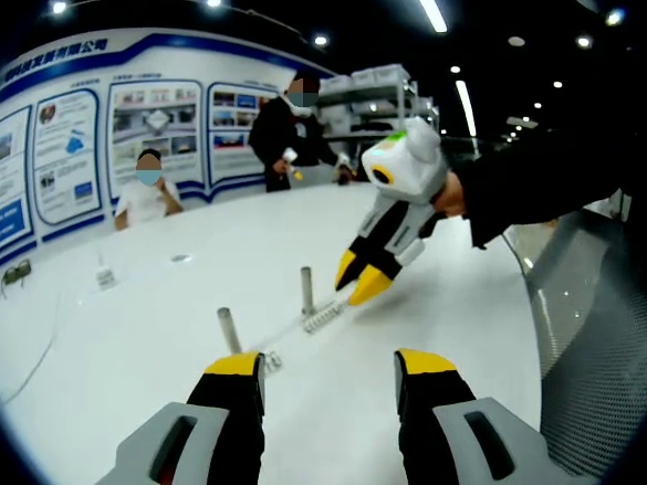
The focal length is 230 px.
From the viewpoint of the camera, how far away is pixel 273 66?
2.24 metres

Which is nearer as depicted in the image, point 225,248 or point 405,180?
point 405,180

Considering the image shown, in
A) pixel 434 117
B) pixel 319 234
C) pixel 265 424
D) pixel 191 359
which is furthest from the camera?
pixel 434 117

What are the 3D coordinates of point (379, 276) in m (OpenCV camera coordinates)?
(0.057, 0.035, 0.231)

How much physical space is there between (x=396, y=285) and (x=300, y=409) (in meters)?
0.22

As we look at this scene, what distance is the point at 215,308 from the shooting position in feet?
0.89

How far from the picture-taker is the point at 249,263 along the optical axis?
402 millimetres

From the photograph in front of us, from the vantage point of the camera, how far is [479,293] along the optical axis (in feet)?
0.91

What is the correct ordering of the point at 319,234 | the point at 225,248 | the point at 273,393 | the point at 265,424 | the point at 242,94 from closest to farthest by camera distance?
the point at 265,424 → the point at 273,393 → the point at 225,248 → the point at 319,234 → the point at 242,94

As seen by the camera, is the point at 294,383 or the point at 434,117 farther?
the point at 434,117

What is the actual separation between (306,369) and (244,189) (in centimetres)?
251.9

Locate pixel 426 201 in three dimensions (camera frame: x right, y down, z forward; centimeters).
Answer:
(10.4, -4.1, 21.8)

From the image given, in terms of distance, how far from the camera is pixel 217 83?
179.8 centimetres

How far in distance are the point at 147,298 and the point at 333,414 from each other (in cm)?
31.1

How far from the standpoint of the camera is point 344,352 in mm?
205

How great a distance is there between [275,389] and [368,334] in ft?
0.36

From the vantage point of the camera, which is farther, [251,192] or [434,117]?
[434,117]

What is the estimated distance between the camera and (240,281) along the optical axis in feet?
1.12

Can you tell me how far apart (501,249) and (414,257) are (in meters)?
0.38

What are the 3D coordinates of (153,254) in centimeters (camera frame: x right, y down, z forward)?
(-39.9, 2.8, 44.4)

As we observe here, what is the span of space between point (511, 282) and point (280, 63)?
3.19 m

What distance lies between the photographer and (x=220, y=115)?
6.446 ft

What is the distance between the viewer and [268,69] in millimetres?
2193
